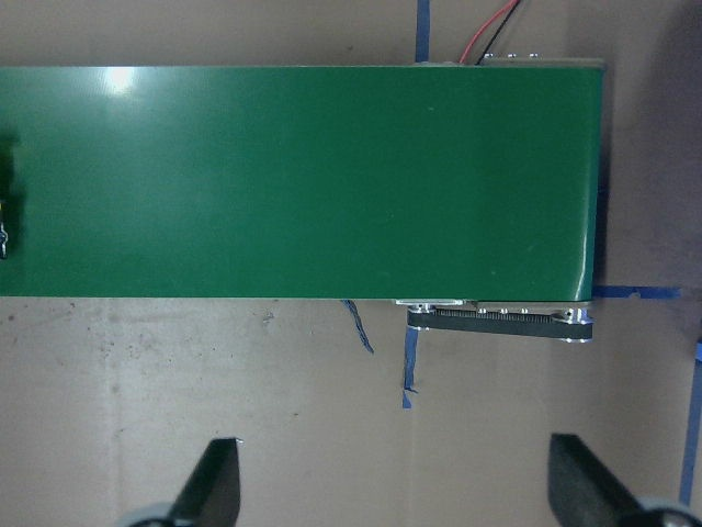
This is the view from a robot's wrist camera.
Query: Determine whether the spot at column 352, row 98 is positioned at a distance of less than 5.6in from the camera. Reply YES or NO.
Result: NO
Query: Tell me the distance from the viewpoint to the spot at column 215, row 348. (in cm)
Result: 42.2
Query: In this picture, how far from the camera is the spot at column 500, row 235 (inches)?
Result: 13.3
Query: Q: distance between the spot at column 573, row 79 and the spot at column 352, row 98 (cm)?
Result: 14.2
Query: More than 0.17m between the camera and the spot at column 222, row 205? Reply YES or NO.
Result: YES
